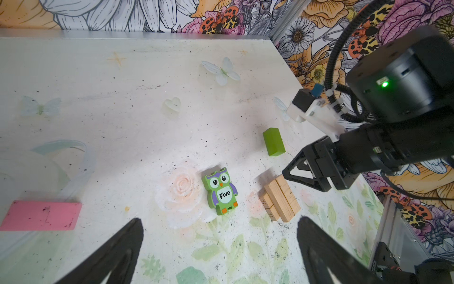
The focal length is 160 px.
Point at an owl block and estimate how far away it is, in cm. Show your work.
Position in the image: (221, 189)
Opposite edges: (207, 197), (234, 186)
Size in the image = √((234 - 207)² + (197 - 186)²) = 29 px
Real size ≈ 5.4 cm
Depth = focal length × real size / size in the image = 160 × 5.4 / 29 = 29.8 cm
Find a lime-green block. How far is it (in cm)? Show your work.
Position in the image: (272, 135)
Opposite edges: (269, 128), (277, 155)
Size in the image = √((277 - 269)² + (155 - 128)²) = 28 px
Real size ≈ 6.5 cm
Depth = focal length × real size / size in the image = 160 × 6.5 / 28 = 37.1 cm
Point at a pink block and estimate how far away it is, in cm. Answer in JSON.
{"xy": [54, 217], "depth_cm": 18.9}
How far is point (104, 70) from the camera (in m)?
0.30
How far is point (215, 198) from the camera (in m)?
0.28
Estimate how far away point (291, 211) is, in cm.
32.2
